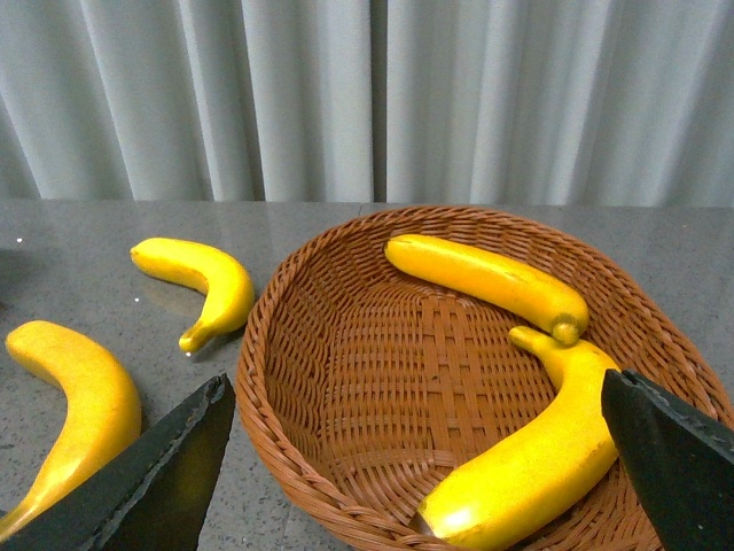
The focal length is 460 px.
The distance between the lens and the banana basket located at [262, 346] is 26 cm.
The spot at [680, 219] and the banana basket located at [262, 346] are 56 cm apart.
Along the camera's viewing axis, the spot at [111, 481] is 7 cm out.
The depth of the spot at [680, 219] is 57 cm.
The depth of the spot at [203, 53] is 55 cm.
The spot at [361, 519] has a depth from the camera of 17 cm.
